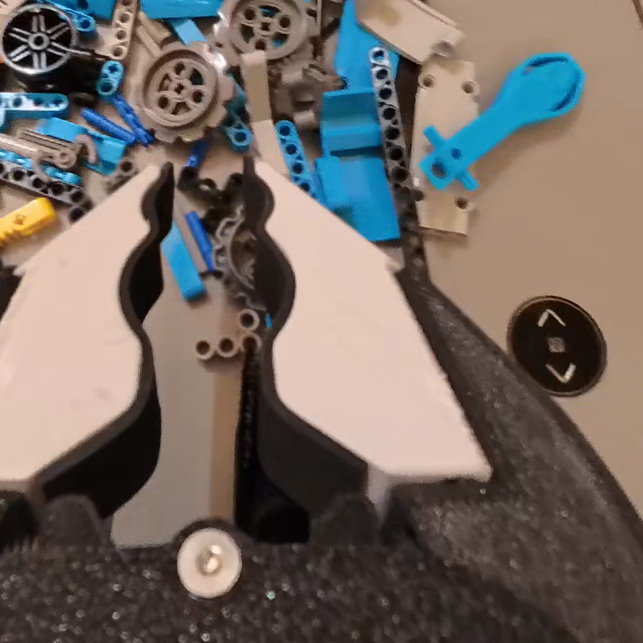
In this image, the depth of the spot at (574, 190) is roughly 8.9 inches.
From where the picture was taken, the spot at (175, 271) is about 7.3 inches away.
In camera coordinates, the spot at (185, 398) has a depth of 7.4 inches.
